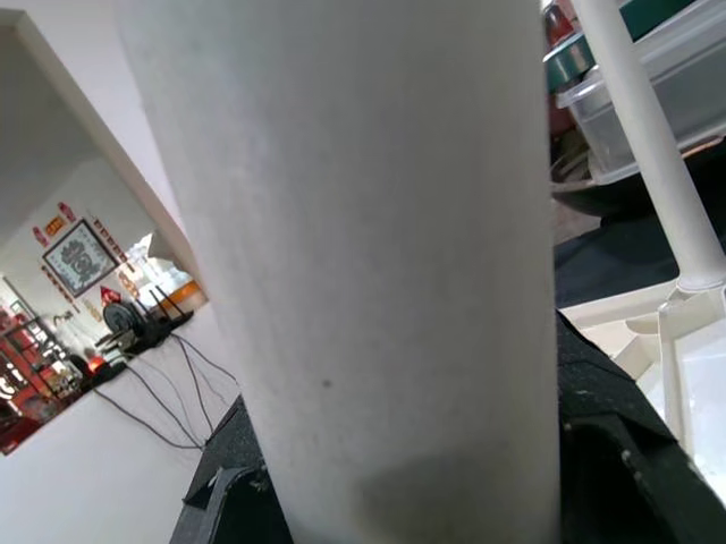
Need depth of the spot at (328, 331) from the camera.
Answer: 2.1 in
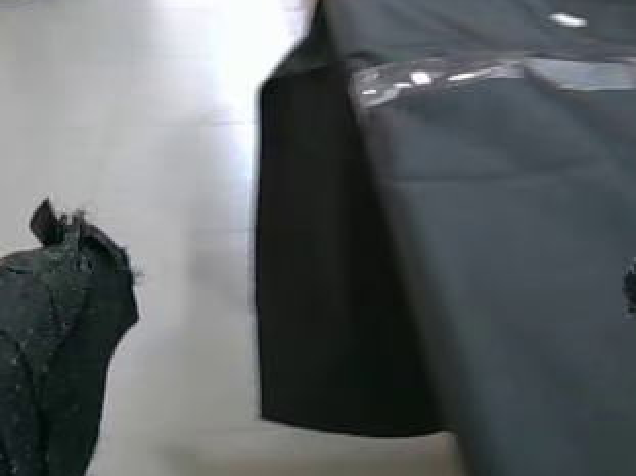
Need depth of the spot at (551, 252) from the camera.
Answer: 12.7 in
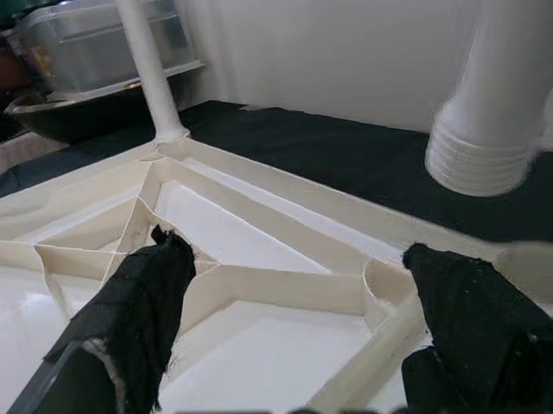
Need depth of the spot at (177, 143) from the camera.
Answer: 19.0 in
